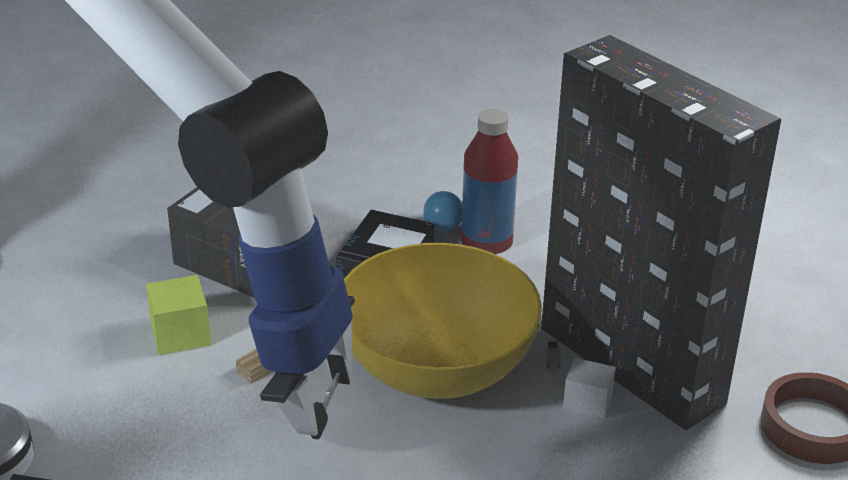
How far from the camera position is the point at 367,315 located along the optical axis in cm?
126.3

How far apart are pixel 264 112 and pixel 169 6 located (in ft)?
0.358

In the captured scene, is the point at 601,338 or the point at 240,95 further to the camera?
the point at 601,338

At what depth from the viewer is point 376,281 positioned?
1273mm

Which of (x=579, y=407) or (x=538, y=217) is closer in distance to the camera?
(x=579, y=407)

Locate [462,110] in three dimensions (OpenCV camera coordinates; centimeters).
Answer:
(4.7, -15.7, 164.0)

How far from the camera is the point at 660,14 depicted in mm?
1865

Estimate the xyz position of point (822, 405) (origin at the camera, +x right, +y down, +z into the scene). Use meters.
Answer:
(0.358, 0.149, 1.213)

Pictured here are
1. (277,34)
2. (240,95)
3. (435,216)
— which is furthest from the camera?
(277,34)

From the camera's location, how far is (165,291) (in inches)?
49.45

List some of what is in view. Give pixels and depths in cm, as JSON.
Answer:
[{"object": "key", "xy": [321, 408], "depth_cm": 100.8}, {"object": "bowl", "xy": [441, 318], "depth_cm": 129.0}]

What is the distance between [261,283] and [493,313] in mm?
389

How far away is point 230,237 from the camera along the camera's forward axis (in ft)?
4.274

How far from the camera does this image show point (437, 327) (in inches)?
50.63

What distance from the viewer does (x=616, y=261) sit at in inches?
46.12

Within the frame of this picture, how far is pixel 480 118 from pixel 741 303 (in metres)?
0.332

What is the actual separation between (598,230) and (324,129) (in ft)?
1.164

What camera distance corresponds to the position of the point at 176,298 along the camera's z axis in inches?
49.11
